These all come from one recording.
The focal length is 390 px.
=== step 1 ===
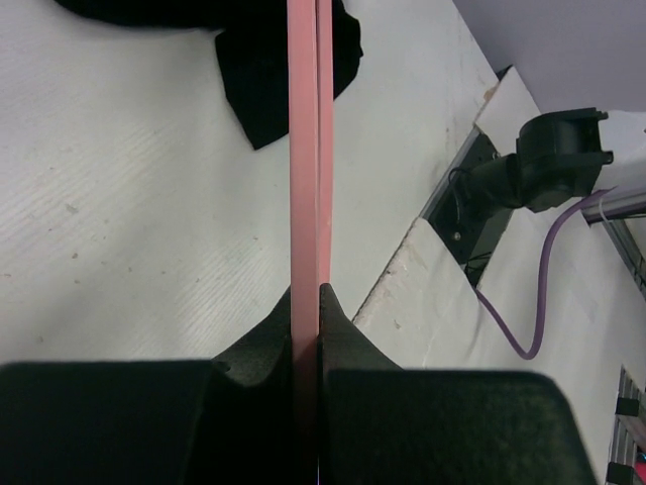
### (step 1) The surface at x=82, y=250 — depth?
24.0 centimetres

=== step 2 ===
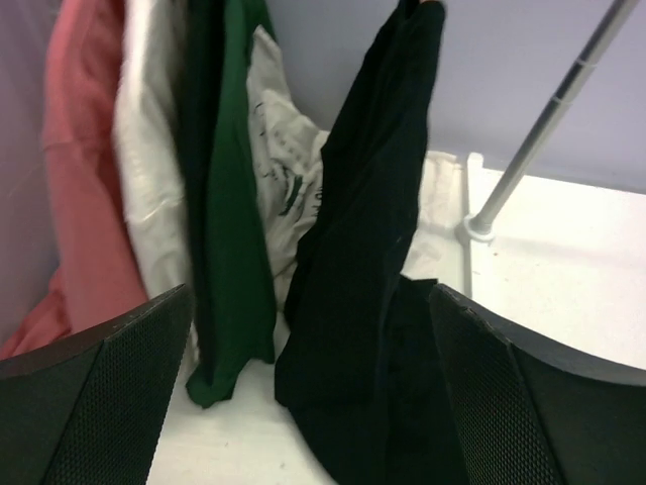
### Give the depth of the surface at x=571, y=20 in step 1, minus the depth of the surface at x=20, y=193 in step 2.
15.9 centimetres

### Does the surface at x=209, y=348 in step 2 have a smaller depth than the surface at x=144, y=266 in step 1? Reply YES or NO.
NO

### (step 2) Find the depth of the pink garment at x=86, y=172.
22.0 centimetres

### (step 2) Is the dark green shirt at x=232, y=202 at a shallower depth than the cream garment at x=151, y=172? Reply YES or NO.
NO

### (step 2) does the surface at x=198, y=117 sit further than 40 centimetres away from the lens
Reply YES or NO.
NO

